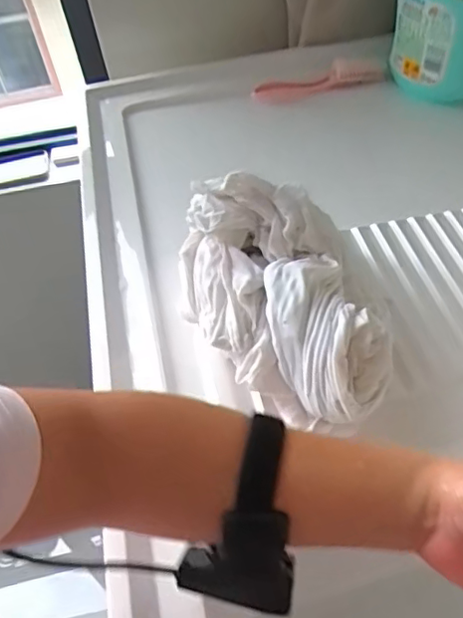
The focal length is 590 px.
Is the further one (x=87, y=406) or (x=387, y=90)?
(x=387, y=90)

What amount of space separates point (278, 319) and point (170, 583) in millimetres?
197

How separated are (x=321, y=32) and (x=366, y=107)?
0.532ft

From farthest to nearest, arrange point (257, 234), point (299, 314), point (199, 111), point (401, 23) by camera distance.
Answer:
point (199, 111), point (401, 23), point (257, 234), point (299, 314)

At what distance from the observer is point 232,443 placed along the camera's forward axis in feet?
1.10

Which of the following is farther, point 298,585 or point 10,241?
point 10,241

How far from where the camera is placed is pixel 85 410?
0.32 meters

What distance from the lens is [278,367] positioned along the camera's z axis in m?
0.46

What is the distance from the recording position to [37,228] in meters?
1.13

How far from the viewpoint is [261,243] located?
504mm

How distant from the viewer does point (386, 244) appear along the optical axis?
2.131 feet

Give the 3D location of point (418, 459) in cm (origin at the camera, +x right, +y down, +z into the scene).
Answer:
(10.5, 8.5, 32.4)

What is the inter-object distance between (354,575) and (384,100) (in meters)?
0.64

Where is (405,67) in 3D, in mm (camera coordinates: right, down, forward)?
(238, -330, 802)

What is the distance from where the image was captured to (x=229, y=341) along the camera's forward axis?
475 mm

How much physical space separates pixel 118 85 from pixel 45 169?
1.158 feet

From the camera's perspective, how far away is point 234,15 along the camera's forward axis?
1029 mm

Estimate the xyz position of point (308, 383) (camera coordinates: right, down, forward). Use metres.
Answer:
(0.058, 0.056, 0.440)

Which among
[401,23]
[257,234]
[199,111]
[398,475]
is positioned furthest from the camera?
[199,111]

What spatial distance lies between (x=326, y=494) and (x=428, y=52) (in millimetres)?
650

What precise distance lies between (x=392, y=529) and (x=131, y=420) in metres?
0.16

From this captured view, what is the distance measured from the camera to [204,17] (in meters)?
1.02
